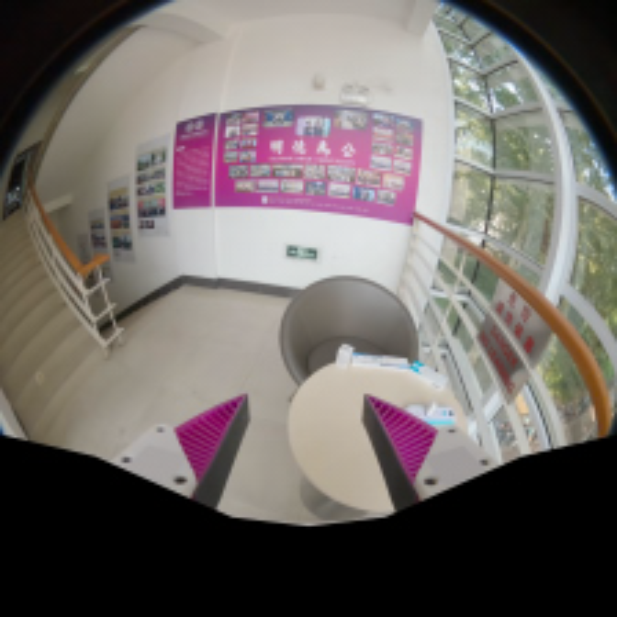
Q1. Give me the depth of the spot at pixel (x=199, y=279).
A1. 2.948 m

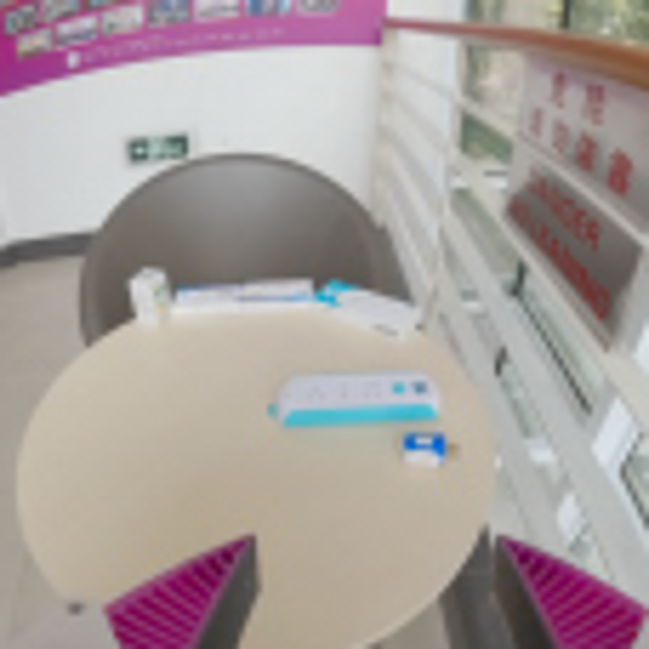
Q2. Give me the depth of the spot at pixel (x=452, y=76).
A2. 2.180 m

